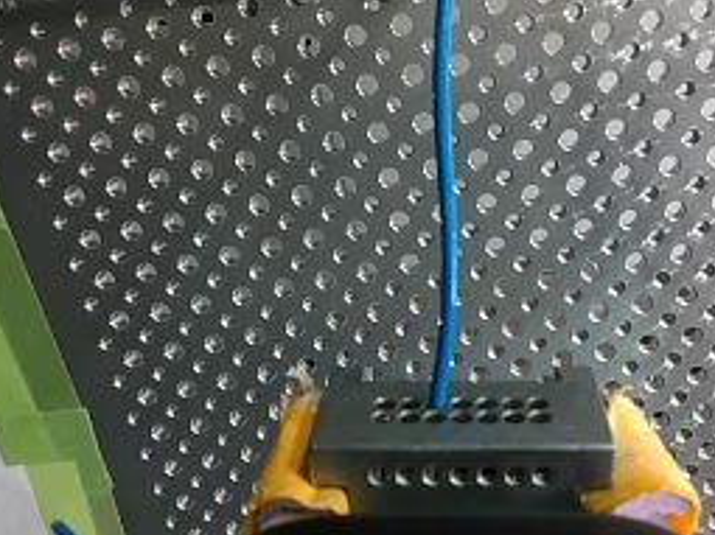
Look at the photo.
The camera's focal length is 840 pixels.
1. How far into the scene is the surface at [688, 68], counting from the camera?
about 34.2 cm
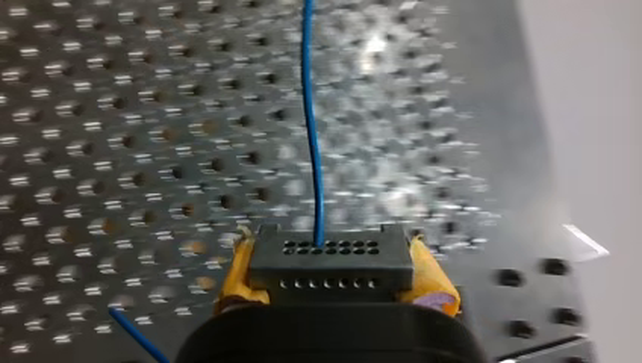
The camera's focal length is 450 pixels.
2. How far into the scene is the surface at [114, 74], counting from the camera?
about 22.9 cm
